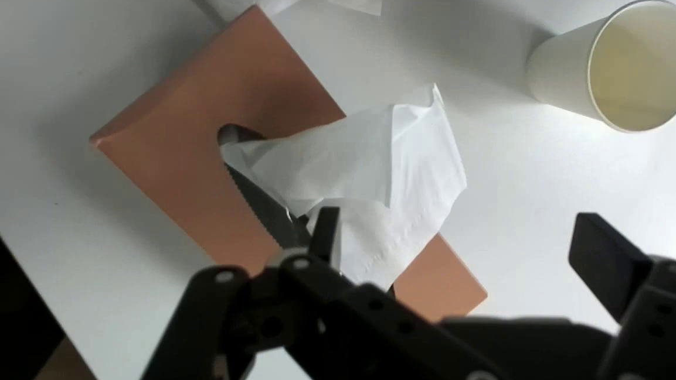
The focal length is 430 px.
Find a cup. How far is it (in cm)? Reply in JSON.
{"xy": [613, 70], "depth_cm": 35.5}
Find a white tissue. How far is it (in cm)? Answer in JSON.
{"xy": [373, 165], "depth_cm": 21.2}
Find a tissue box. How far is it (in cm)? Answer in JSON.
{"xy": [246, 85], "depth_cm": 23.6}
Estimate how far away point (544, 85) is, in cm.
36.2
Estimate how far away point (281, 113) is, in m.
0.243
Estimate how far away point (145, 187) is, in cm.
23.9
